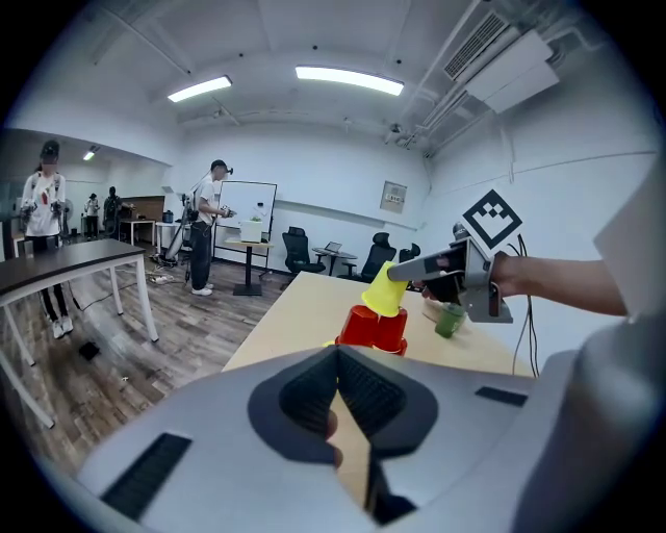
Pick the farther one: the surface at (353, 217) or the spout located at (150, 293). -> not in the image
Can the camera see the red cups right now? Write 1 for yes and 0 for no. -> 1
